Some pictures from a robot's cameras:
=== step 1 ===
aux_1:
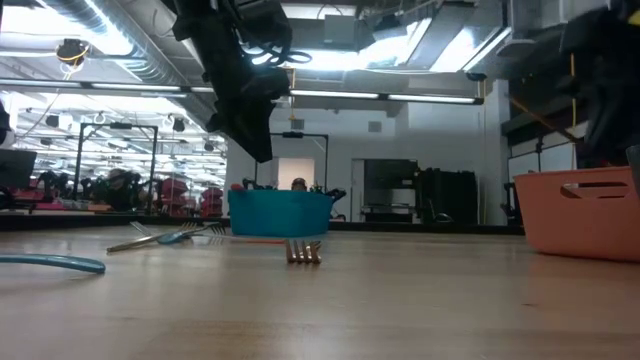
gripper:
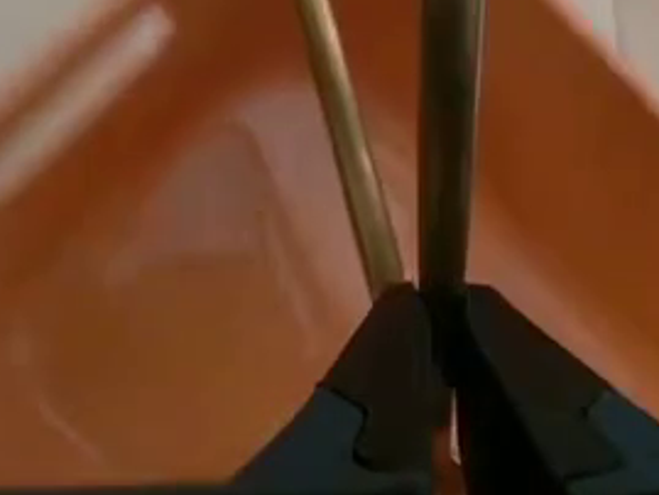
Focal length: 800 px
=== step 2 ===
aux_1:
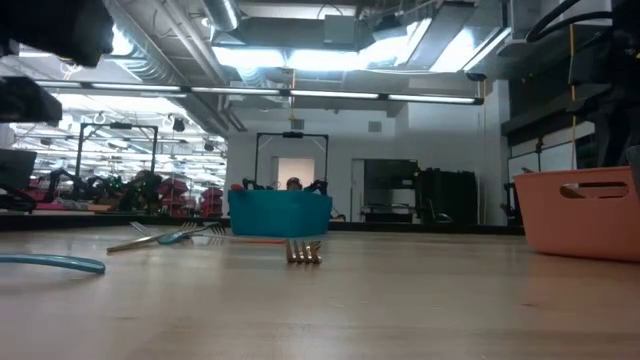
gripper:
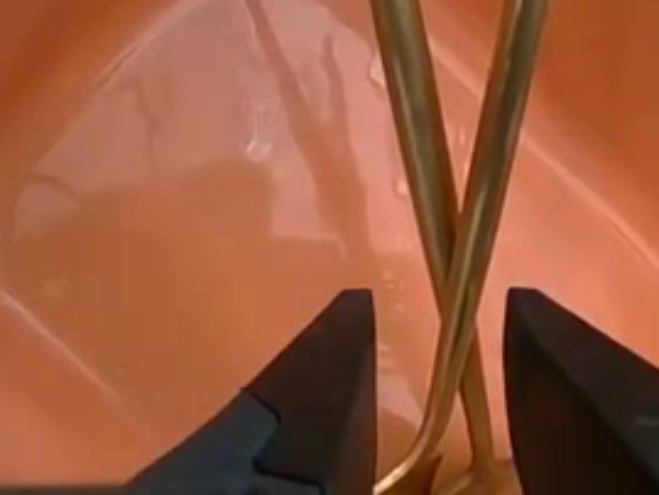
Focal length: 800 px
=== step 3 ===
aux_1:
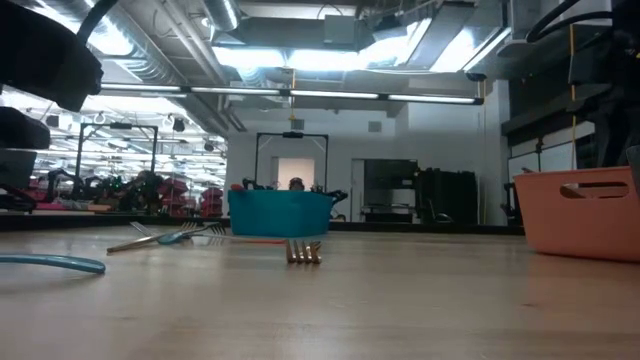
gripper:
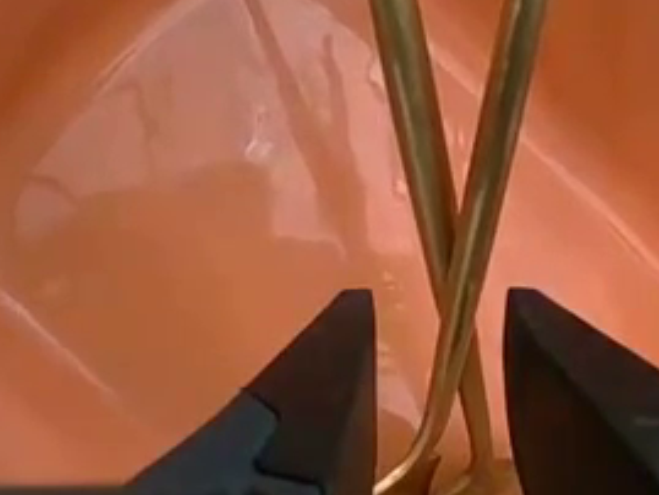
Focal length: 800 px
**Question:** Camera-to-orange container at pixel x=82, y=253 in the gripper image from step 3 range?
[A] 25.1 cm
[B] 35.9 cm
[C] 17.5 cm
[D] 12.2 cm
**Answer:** C

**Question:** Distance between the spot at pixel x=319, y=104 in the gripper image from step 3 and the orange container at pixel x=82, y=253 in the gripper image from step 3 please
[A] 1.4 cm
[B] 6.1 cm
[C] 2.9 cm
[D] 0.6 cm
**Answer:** B

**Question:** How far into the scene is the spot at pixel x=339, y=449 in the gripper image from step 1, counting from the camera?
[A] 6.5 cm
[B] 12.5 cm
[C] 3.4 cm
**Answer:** A

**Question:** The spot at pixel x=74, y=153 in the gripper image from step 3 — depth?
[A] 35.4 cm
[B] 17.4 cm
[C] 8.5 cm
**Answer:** B

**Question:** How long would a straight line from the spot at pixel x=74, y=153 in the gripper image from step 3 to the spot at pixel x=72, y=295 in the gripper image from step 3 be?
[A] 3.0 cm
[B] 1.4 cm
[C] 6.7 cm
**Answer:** A

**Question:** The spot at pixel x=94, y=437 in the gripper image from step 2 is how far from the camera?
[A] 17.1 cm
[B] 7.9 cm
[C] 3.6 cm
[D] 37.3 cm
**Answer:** A

